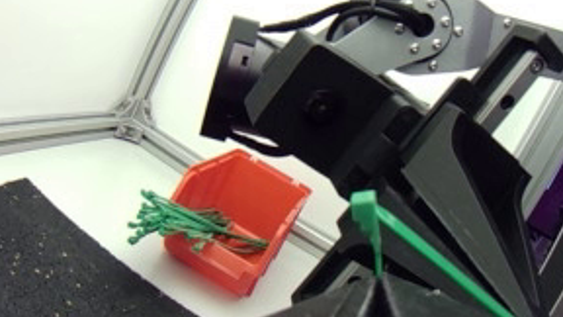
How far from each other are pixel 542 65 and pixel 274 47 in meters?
0.133

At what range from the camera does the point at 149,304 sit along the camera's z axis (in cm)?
45.3

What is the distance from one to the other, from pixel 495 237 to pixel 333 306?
0.066m

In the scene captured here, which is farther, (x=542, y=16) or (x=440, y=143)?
(x=542, y=16)

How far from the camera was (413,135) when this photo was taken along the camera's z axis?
162mm

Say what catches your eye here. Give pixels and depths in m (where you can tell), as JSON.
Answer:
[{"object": "red box", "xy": [276, 200], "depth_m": 0.711}, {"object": "cable tie", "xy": [366, 216]}]

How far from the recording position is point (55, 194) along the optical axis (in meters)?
0.566

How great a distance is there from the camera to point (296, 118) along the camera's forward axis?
6.91 inches

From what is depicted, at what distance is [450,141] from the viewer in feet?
0.464

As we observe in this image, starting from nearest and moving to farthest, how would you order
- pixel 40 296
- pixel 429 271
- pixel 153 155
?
pixel 429 271 → pixel 40 296 → pixel 153 155

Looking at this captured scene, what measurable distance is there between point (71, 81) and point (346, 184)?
0.682 m

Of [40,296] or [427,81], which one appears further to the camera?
[427,81]

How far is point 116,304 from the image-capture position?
42.5 centimetres

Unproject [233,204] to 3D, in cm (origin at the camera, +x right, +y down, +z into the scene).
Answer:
(-8.0, 7.5, 72.9)

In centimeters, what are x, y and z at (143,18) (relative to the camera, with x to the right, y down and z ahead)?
(-27.6, -26.5, 80.4)

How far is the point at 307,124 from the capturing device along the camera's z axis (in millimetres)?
177

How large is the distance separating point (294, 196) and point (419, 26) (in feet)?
1.671

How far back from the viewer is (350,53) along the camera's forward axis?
21.8 centimetres
